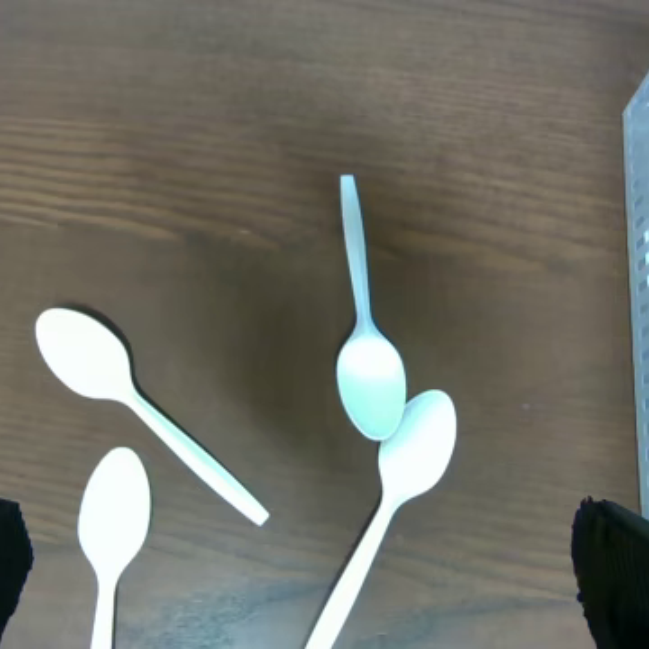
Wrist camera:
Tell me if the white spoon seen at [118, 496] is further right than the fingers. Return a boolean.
False
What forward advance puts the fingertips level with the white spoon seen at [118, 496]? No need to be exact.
7 inches or so.
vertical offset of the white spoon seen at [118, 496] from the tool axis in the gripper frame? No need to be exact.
Move the gripper 6 inches down.
